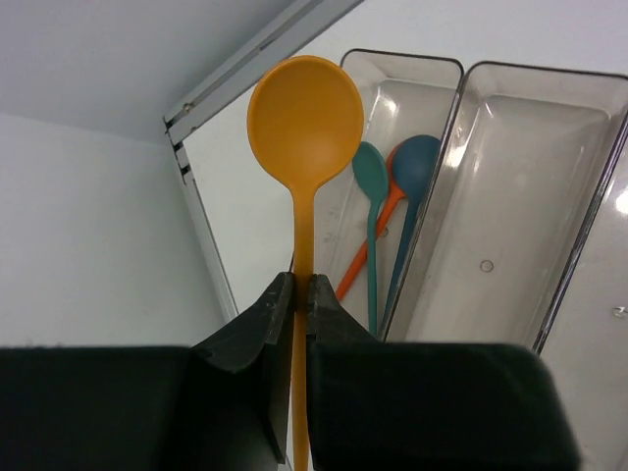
Q1. the orange spoon @ (304,123) or the tray @ (457,74) nearer to camera
Options: the tray | the orange spoon
A1. the orange spoon

Q2. i need the depth for point (503,196)
Options: 25.2 cm | 7.5 cm | 13.7 cm
A2. 25.2 cm

Q3. hey which is further back, point (25,293) or point (88,359)
Options: point (25,293) | point (88,359)
A3. point (25,293)

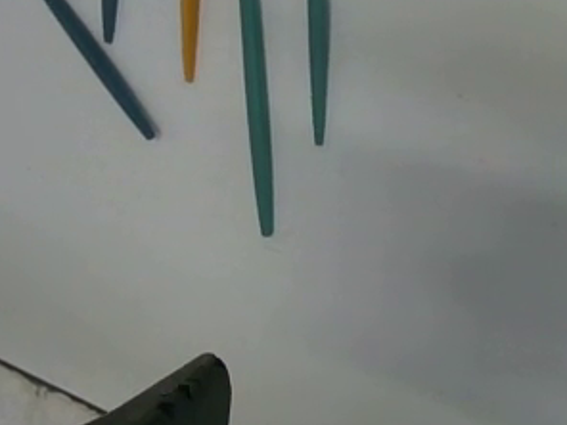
Q4. point (474,219) or point (52,18) nearer to camera
Options: point (474,219) | point (52,18)
A4. point (474,219)

Q5. i need the depth for point (158,393)
Options: 12.4 cm | 2.7 cm | 5.8 cm | 26.9 cm
A5. 12.4 cm

Q6. hey which is further back, point (43,43) or point (554,0)
Options: point (43,43) | point (554,0)
A6. point (43,43)

